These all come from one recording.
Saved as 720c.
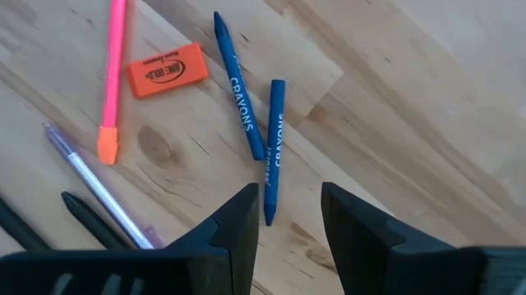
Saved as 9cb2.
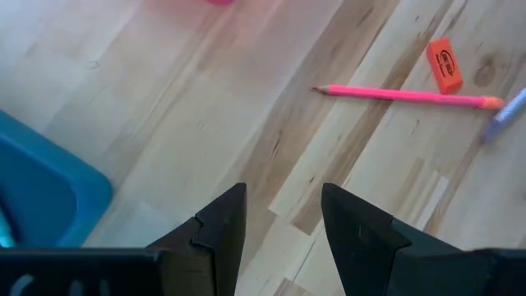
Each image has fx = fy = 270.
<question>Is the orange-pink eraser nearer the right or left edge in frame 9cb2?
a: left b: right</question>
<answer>b</answer>
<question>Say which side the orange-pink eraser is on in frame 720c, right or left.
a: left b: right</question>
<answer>a</answer>
